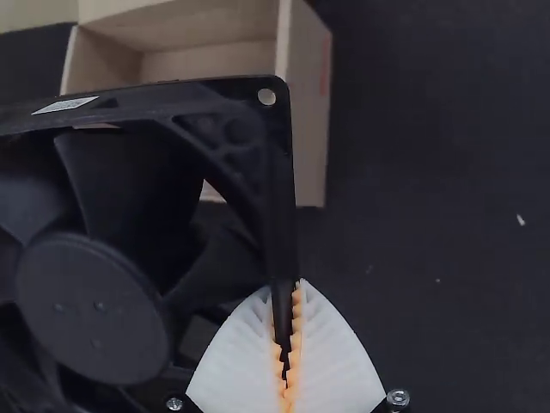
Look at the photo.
How far into the scene is the spot at pixel column 400, row 99, counting from the camera? (Unit: cm) Spell it out.
=> thirty-one centimetres
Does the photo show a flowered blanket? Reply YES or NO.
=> NO
So how far away from us is the open cardboard box at pixel column 301, row 103 in this picture? (Unit: cm) Spell it out.
=> twenty-six centimetres
